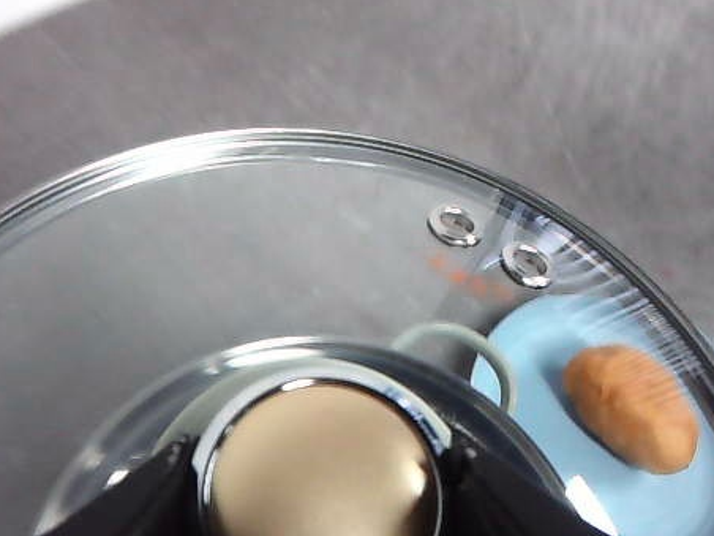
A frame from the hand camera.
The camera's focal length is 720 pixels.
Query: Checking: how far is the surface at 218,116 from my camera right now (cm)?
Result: 61.8 cm.
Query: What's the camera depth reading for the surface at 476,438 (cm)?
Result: 17.9 cm.
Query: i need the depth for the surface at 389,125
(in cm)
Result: 63.8 cm.
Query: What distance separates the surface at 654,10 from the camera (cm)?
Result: 77.6 cm.
